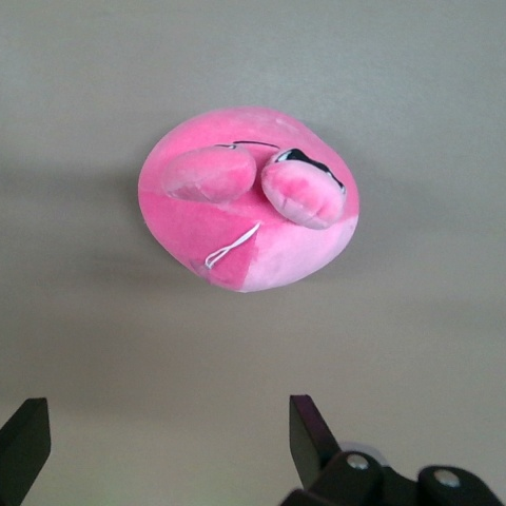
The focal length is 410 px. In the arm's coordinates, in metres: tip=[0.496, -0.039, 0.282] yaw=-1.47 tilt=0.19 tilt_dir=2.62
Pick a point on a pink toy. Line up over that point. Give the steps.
Pink toy: pixel (249, 220)
Where the gripper would land: (203, 275)
Offset right in the image ≈ 0.033 m
Offset up in the image ≈ 0.050 m
Image right, in the arm's axes = (cos(yaw), sin(yaw)) = (cos(-1.47), sin(-1.47)) = (0.101, -0.995)
Image up, in the arm's axes = (-sin(yaw), cos(yaw)) = (0.995, 0.101)
Move = offset right × image right + offset up × image up = 0.033 × (0.101, -0.995) + 0.050 × (0.995, 0.101) = (0.053, -0.028) m
Target = tip + move = (0.496, -0.039) + (0.053, -0.028) = (0.549, -0.067) m
Length of the move = √(0.053² + (-0.028)²) = 0.060 m
Already lined up (within 0.02 m)? 0.060 ≥ 0.02, so no
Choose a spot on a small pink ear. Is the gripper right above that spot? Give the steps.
Small pink ear: pixel (216, 174)
Where the gripper would land: (203, 275)
Offset right in the image ≈ 0.013 m
Offset up in the image ≈ 0.083 m
Image right, in the arm's axes = (cos(yaw), sin(yaw)) = (cos(-1.47), sin(-1.47)) = (0.101, -0.995)
Image up, in the arm's axes = (-sin(yaw), cos(yaw)) = (0.995, 0.101)
Move = offset right × image right + offset up × image up = 0.013 × (0.101, -0.995) + 0.083 × (0.995, 0.101) = (0.084, -0.005) m
Target = tip + move = (0.496, -0.039) + (0.084, -0.005) = (0.580, -0.044) m
Length of the move = √(0.084² + (-0.005)²) = 0.084 m
Lined up (within 0.02 m)? 0.084 ≥ 0.02, so no
